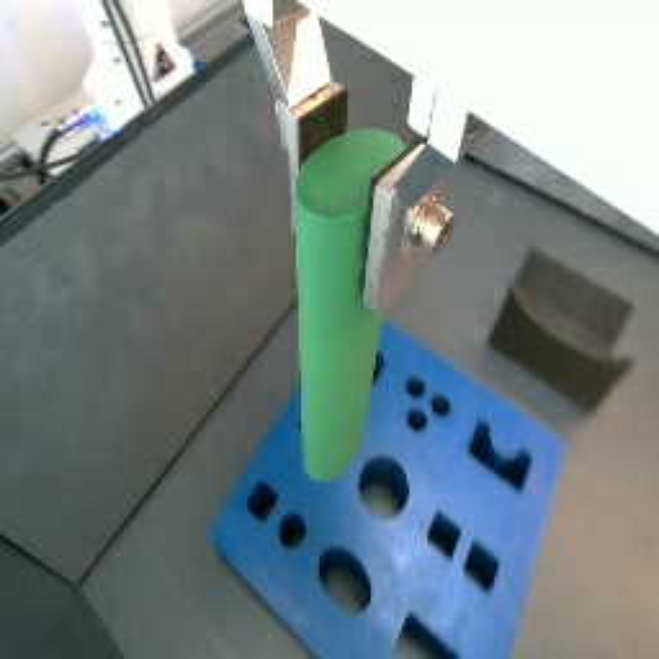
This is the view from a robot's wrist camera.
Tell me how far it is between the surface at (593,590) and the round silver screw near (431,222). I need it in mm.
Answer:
374 mm.
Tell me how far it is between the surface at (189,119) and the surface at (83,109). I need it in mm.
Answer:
290 mm.
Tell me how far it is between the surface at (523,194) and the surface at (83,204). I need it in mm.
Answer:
562 mm.
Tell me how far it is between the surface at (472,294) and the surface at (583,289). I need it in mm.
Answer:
122 mm.
